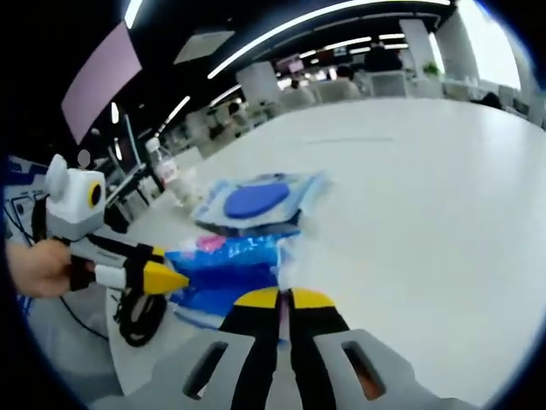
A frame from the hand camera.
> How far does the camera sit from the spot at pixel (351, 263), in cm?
roughly 13.4 cm
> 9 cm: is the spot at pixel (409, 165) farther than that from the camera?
yes
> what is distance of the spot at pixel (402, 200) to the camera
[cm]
roughly 16.2 cm
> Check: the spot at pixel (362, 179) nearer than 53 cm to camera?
yes
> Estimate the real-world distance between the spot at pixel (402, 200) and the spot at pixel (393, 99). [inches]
roughly 29.1 in
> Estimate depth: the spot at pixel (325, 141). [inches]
roughly 14.9 in
